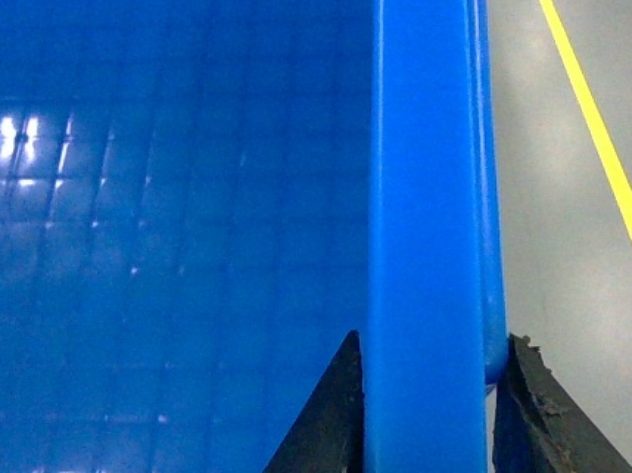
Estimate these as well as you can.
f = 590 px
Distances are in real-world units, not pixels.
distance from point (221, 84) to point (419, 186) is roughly 21.5 cm
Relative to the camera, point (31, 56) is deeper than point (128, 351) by 5.5 cm.
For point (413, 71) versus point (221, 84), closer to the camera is point (413, 71).
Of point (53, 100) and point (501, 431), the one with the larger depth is point (53, 100).
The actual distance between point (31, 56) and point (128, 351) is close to 15.9 cm.
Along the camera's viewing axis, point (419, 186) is 8.3 cm out.
